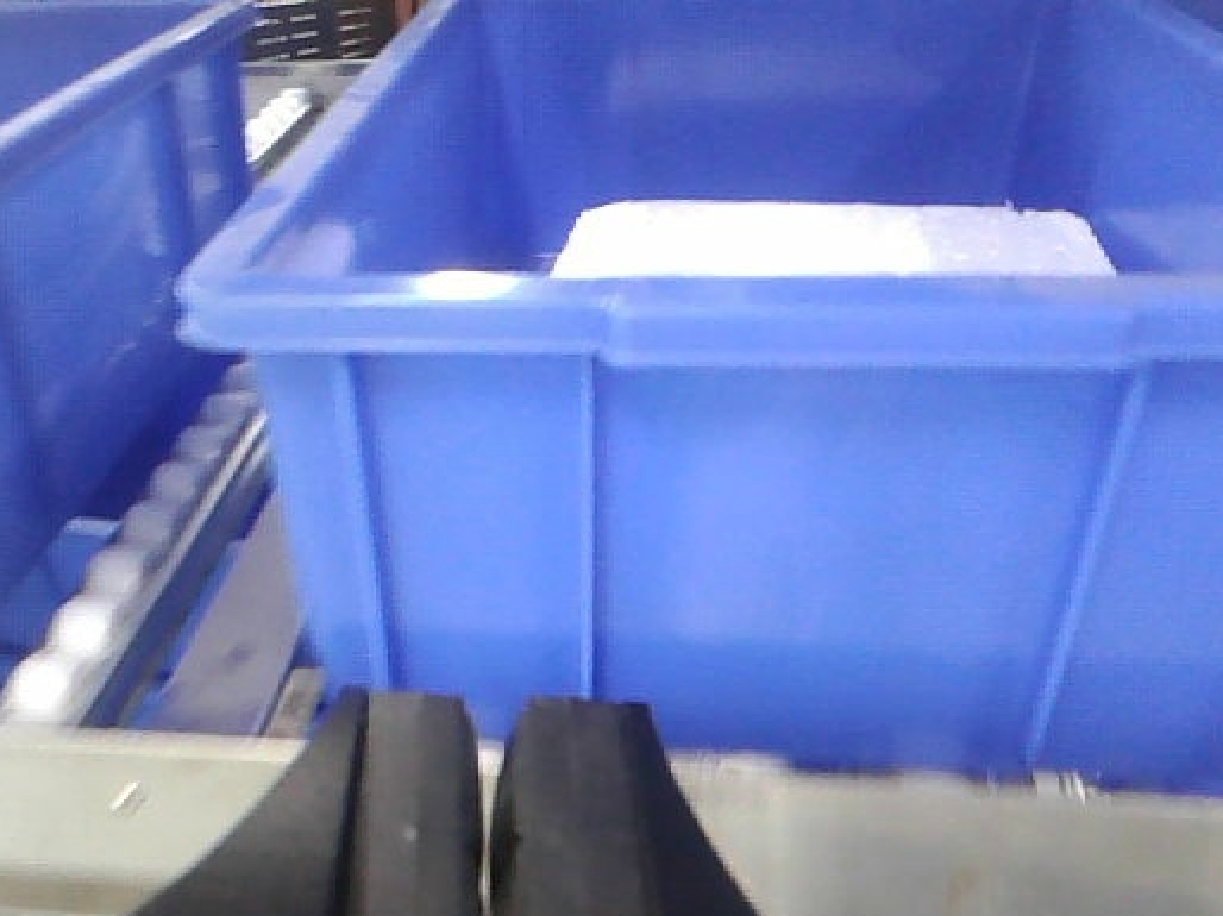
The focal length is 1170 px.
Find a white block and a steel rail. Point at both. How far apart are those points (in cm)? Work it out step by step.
White block: pixel (831, 239), depth ≈ 57.7 cm
Steel rail: pixel (10, 798), depth ≈ 42.2 cm
Offset across the image ≈ 41.5 cm
Depth offset = 57.7 − 42.2 = 15.5 cm
Distance = √(offset across the image² + depth offset²) = √(41.5² + 15.5²) = 44.3 cm
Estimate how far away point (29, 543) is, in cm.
47.0
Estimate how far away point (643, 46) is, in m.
0.722
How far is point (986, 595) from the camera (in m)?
0.352
